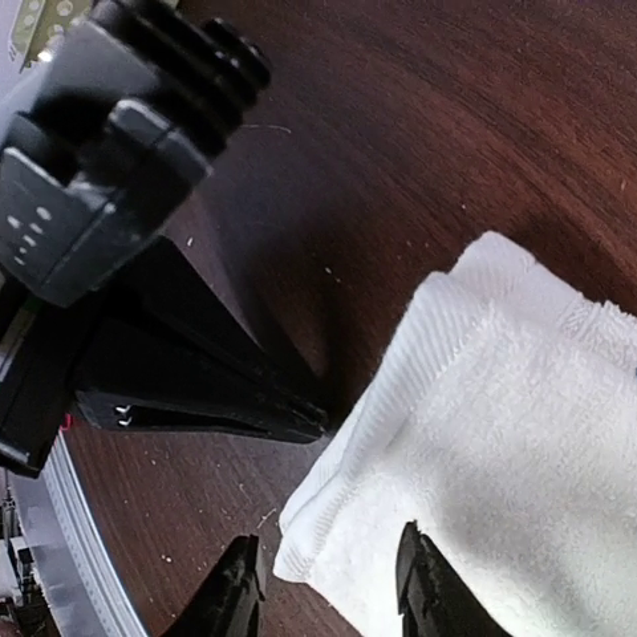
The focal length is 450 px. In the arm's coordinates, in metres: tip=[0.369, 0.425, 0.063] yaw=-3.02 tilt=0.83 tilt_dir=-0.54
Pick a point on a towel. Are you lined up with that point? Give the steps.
Towel: pixel (548, 441)
Spot straight below the gripper: (399, 518)
Offset right in the picture ≈ 0.038 m
Offset up in the picture ≈ 0.026 m
Picture right, in the arm's axes = (cos(yaw), sin(yaw)) = (cos(-3.02), sin(-3.02)) = (-0.993, -0.121)
Picture up, in the arm's axes = (-sin(yaw), cos(yaw)) = (0.121, -0.993)
Move = offset right * picture right + offset up * picture up = 0.038 * (-0.993, -0.121) + 0.026 * (0.121, -0.993) = (-0.035, -0.030) m
Target = tip + move = (0.369, 0.425) + (-0.035, -0.030) = (0.334, 0.395) m
Distance to move = sqrt((-0.035)^2 + (-0.030)^2) = 0.046 m
Lined up (within 0.02 m)? 0.046 >= 0.02, so no
